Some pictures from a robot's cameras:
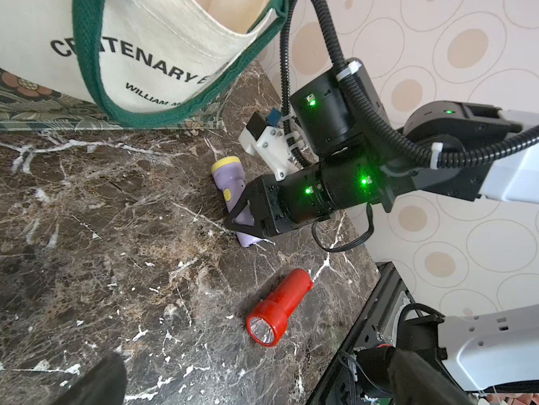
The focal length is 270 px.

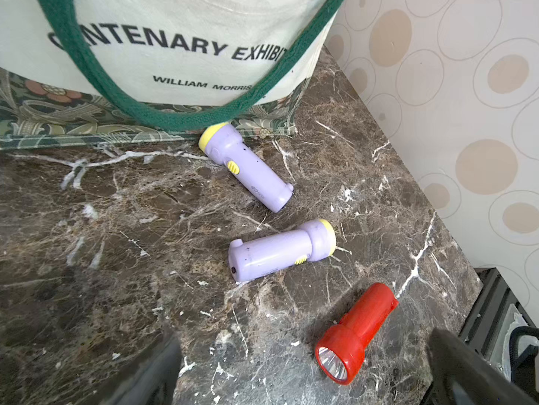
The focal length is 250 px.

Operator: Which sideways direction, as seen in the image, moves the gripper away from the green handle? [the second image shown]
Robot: right
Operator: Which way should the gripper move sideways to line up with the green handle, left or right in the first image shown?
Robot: left
